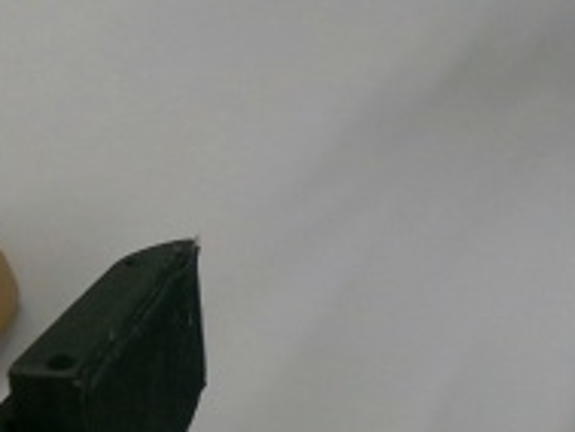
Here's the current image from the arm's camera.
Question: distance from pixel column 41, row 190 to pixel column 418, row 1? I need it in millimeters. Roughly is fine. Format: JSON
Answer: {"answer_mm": 221}

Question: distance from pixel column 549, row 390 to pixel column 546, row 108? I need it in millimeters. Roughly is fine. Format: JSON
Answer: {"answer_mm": 146}

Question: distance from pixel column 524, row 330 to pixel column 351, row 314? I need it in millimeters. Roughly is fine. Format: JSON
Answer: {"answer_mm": 63}

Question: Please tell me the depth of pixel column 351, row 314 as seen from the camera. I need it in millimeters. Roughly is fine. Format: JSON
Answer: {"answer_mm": 239}

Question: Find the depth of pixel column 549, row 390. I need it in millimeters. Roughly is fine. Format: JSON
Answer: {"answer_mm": 211}

